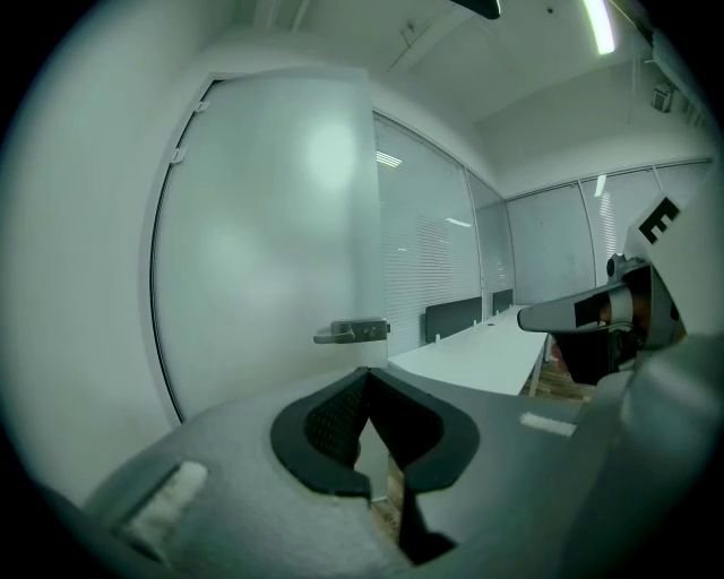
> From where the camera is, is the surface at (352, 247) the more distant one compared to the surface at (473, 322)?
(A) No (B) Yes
A
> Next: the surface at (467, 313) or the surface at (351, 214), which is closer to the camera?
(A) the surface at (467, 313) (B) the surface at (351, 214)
B
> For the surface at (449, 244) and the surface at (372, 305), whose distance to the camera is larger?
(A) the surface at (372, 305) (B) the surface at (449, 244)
B
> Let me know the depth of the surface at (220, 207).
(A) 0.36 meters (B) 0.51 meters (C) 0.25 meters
B
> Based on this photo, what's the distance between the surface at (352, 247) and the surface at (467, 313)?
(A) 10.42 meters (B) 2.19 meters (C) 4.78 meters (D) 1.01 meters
D
